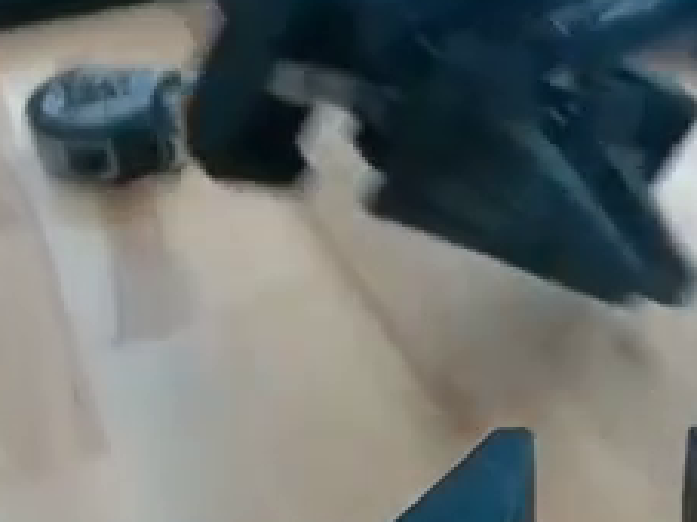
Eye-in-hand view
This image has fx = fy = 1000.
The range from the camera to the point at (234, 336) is 0.372m.
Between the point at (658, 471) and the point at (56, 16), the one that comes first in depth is the point at (658, 471).
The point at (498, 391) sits 0.338m from the camera.
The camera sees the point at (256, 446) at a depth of 0.329m.
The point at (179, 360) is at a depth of 0.364m.
